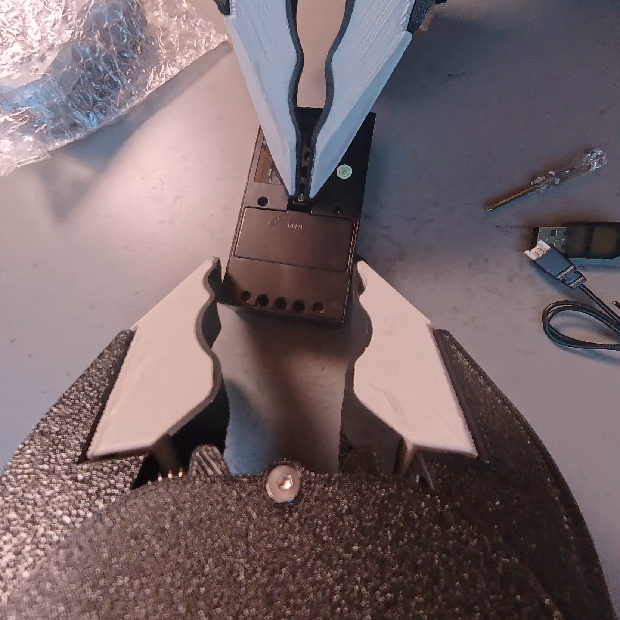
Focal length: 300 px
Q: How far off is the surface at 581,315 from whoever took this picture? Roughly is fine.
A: I'd estimate 6 in.
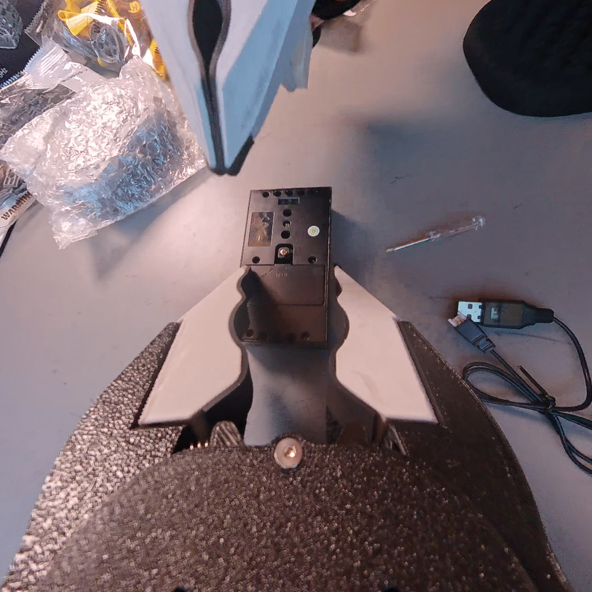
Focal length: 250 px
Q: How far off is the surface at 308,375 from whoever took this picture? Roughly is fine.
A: I'd estimate 6 in.
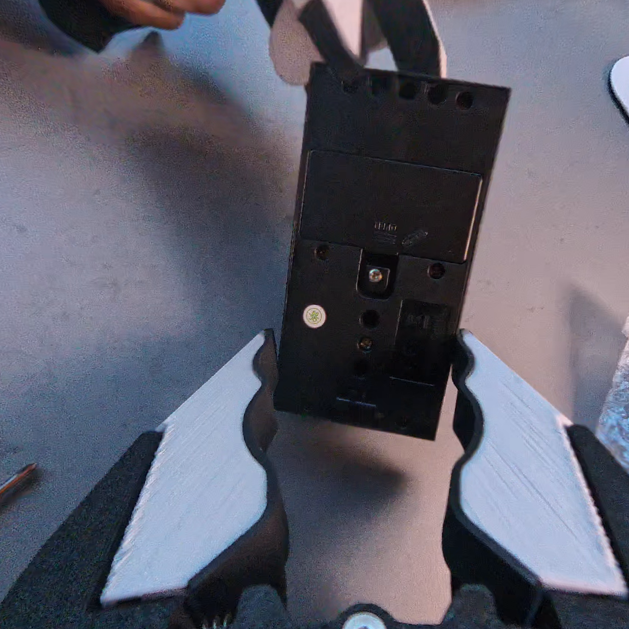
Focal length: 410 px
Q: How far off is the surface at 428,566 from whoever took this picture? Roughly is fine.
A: I'd estimate 5 in.
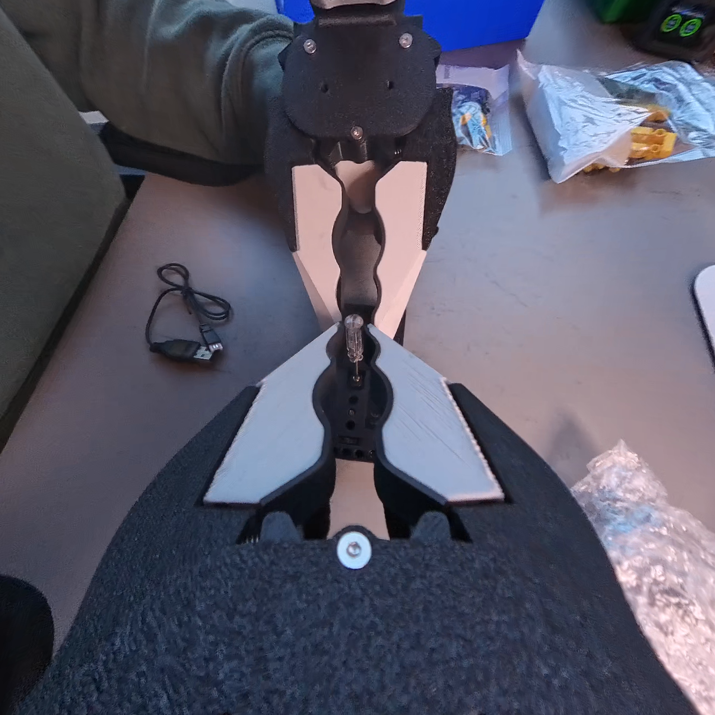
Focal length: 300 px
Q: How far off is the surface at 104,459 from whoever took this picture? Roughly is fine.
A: I'd estimate 8 in.
